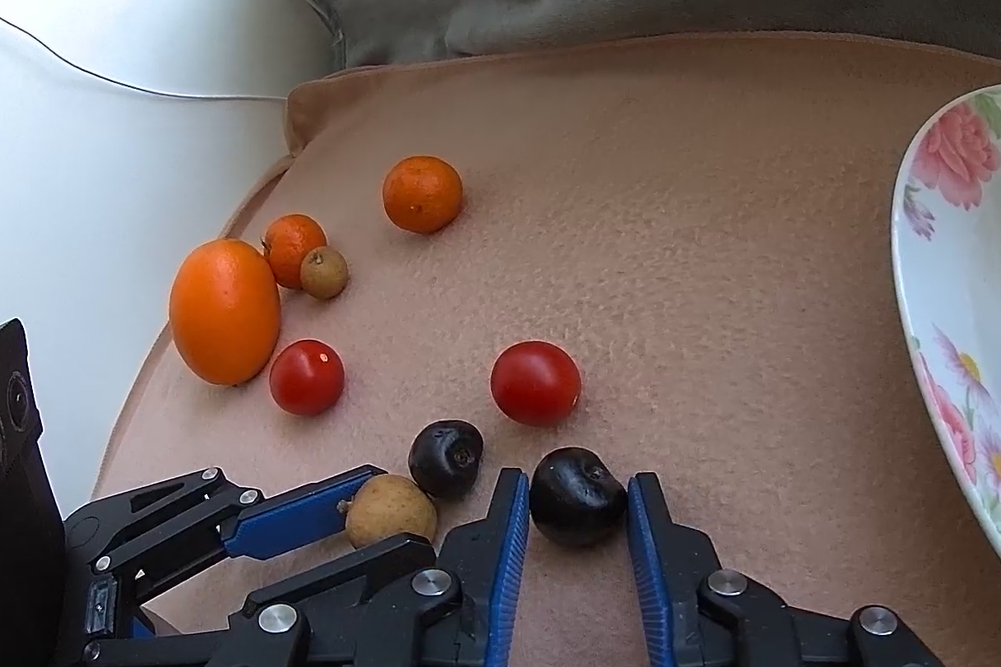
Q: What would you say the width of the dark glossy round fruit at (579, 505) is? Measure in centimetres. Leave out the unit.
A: 2.3
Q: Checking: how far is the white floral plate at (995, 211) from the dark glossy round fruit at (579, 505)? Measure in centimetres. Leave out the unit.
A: 14.3
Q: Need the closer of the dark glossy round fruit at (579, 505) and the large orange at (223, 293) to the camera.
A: dark glossy round fruit
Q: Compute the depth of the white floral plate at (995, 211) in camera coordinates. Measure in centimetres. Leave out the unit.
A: 10.3
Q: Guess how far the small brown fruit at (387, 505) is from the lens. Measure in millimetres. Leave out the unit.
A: 127
